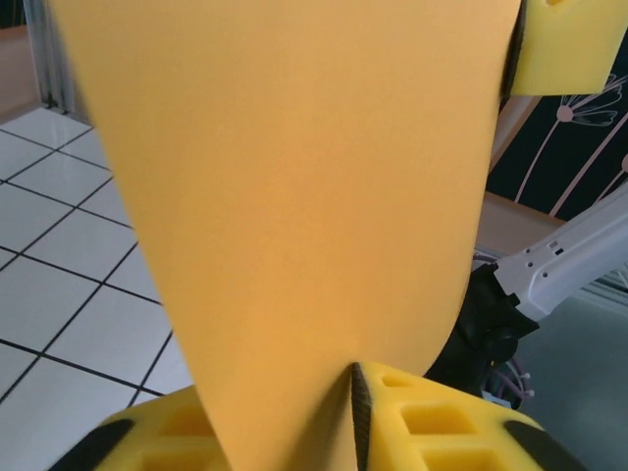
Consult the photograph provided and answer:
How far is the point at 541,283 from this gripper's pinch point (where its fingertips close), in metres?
0.373

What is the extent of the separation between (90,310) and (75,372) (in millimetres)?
73

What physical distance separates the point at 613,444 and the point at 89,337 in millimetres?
657

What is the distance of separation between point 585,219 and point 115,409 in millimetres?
484

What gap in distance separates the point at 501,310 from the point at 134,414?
16.24 inches

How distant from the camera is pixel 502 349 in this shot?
0.417 metres

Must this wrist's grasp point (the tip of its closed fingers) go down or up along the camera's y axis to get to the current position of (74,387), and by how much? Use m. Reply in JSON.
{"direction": "down", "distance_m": 0.106}

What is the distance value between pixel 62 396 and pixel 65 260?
0.172 metres

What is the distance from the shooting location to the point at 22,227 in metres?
0.473

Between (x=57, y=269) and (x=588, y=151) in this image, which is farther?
(x=588, y=151)

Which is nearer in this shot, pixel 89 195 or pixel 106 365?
pixel 106 365

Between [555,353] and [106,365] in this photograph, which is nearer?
[106,365]

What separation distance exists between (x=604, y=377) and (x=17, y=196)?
0.860m

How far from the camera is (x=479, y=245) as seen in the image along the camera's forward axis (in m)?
0.775

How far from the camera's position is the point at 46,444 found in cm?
32.2

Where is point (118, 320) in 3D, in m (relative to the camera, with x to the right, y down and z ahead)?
(-0.213, 0.091, 0.423)

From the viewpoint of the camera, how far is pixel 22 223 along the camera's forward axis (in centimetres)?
47.7

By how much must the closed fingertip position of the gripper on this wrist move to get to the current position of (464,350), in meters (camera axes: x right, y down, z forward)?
(0.173, 0.095, 0.349)

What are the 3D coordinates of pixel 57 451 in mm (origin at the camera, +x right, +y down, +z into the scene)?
(-212, 178, 320)

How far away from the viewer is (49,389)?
352 mm

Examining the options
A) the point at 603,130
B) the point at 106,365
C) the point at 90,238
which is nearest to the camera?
the point at 106,365

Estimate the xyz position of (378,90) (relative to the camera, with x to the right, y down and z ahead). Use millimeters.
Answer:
(14, -31, 81)

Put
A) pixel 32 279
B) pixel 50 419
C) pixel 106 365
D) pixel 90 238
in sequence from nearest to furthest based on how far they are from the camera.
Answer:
pixel 50 419, pixel 106 365, pixel 32 279, pixel 90 238

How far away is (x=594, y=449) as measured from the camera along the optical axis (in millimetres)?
494

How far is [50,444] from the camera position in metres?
0.323

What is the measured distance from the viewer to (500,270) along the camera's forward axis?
1.392ft

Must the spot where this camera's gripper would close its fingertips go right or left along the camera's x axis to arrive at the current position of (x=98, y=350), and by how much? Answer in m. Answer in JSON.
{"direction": "left", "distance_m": 0.219}
